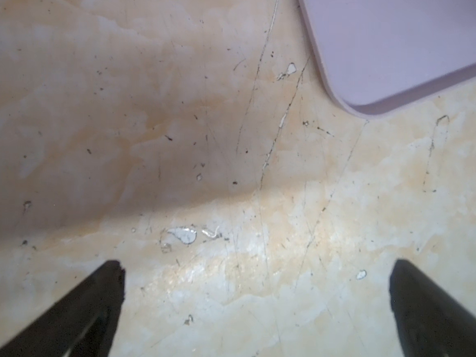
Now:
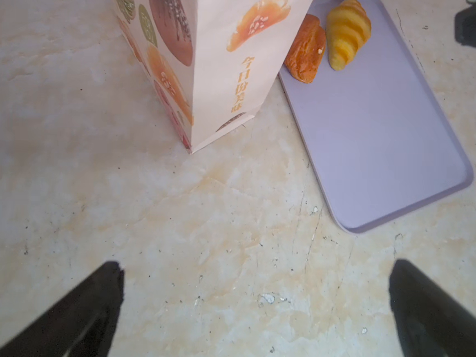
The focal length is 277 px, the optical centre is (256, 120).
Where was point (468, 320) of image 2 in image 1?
on the gripper
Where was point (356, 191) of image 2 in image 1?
[378, 35]
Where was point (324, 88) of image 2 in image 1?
out of view
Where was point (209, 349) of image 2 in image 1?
hidden
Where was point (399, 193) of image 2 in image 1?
[458, 41]
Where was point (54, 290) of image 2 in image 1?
out of view
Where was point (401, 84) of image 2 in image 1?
out of view
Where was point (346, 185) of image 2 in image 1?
[359, 21]
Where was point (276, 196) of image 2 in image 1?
[207, 38]
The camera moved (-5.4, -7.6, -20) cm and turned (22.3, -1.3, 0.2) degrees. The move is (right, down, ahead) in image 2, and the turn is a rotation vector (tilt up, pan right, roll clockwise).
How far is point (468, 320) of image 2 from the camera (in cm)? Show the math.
Same point in image 1: it moves with the camera, so can't triangulate
Depth by eye ≈ 6.7 cm
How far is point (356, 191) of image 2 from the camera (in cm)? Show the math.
Same point in image 1: (378, 35)
Lens distortion: small, but non-square pixels can throw off triangulation
Depth by eye ≈ 40.2 cm
